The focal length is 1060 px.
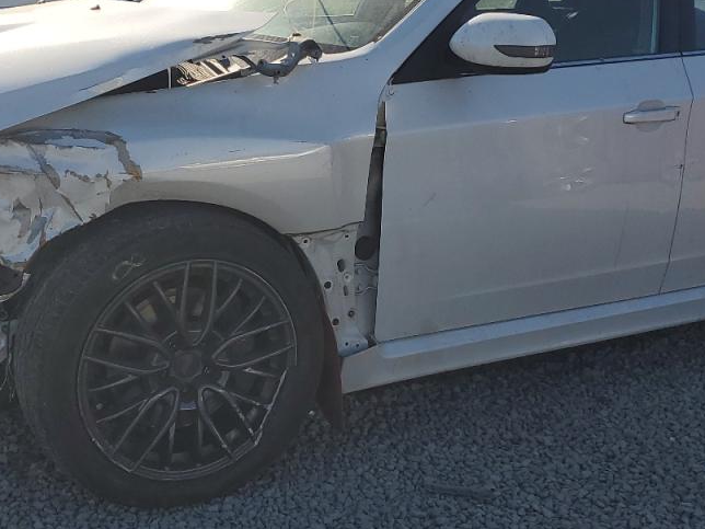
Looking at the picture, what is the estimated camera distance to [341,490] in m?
3.27

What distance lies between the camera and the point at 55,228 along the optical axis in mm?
2752

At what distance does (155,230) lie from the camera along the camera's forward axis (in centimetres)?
285

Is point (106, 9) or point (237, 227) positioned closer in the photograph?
point (237, 227)

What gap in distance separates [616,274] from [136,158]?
1.82 metres

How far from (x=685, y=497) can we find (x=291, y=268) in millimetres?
1438

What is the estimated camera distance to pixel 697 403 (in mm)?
4028

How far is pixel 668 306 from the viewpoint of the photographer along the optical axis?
3.97 m

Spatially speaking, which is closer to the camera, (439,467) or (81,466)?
(81,466)

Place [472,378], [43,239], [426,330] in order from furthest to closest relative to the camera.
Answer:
[472,378] > [426,330] > [43,239]

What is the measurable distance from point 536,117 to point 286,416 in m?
1.23

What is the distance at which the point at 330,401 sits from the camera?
3.31 m

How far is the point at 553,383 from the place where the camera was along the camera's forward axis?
409cm

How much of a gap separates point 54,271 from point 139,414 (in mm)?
472

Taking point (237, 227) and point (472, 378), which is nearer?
point (237, 227)

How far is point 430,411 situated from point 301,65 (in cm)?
138

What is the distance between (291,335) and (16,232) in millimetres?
839

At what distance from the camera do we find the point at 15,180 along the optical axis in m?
2.72

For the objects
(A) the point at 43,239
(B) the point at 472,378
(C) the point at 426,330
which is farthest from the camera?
(B) the point at 472,378

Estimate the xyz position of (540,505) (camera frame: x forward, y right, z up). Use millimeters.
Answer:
(3265, 565, -725)

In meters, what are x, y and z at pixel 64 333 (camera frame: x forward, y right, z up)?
(2.78, -0.76, -0.18)

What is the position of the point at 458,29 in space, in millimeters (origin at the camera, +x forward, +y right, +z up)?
(3269, 326, 728)

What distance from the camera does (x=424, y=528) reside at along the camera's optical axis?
3099 millimetres
